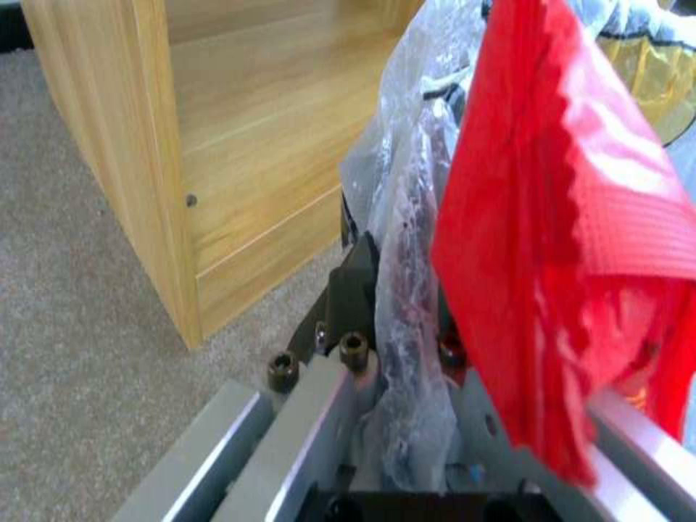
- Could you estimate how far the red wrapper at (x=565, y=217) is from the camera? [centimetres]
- 6.0 centimetres
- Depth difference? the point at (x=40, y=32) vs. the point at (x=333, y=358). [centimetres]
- 30.6 centimetres
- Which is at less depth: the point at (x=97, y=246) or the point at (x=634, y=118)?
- the point at (x=634, y=118)
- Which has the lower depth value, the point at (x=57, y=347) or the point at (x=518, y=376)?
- the point at (x=518, y=376)
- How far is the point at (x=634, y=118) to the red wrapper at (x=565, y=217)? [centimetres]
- 2.2 centimetres
